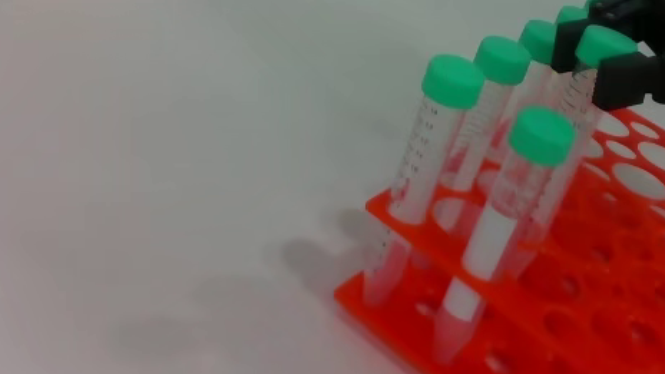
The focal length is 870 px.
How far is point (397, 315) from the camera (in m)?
0.356
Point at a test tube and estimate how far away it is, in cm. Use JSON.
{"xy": [452, 80], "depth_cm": 31.1}
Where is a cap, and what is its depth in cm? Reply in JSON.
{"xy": [542, 135], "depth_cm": 29.2}
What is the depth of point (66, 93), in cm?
42.4
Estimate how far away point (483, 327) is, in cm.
34.4
